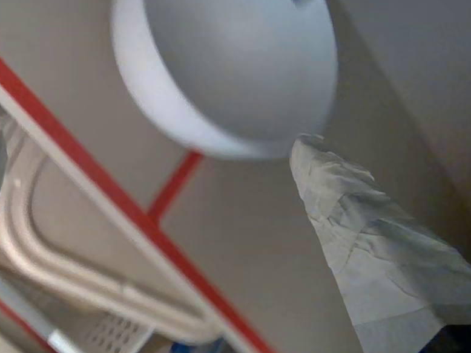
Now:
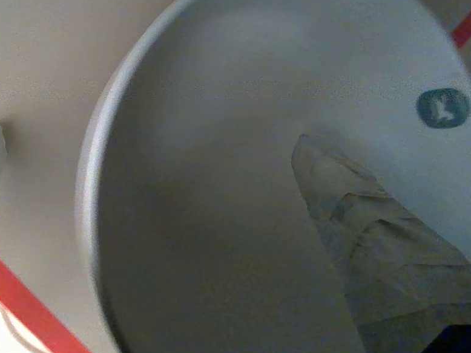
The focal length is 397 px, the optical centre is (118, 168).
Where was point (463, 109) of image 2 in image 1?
out of view
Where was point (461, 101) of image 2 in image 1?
out of view
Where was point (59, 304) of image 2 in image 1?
[91, 145]
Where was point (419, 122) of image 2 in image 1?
out of view
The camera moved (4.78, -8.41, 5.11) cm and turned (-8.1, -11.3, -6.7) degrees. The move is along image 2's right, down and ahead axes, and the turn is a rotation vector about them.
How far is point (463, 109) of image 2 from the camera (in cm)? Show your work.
Match in image 1: out of view, so can't triangulate
Depth ≈ 10.5 cm
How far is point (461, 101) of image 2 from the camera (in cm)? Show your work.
Match in image 1: out of view, so can't triangulate
Depth ≈ 10.5 cm
